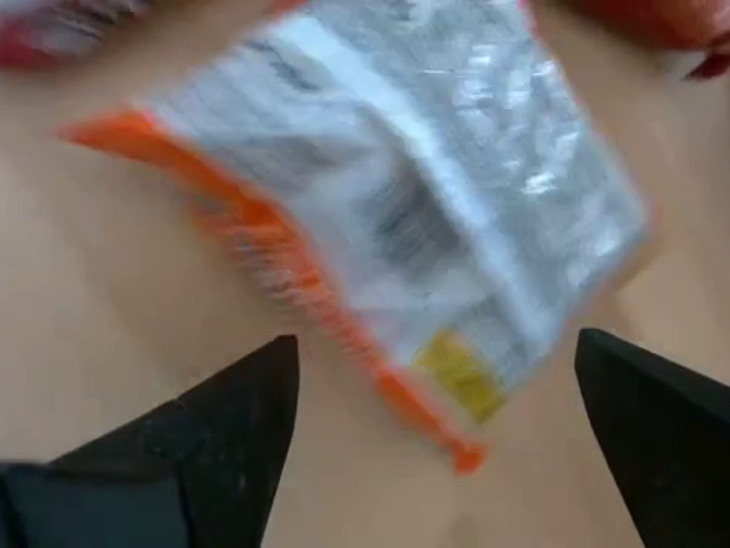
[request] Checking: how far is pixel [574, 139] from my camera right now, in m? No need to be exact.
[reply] approx. 0.14 meters
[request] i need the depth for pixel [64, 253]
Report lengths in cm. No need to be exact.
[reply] approx. 13 centimeters
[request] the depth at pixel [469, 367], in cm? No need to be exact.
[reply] approx. 12 centimeters
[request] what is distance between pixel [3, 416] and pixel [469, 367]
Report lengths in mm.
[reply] approx. 115 millimeters
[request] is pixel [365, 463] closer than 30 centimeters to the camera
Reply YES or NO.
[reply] YES
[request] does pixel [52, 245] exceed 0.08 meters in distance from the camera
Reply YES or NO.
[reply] YES
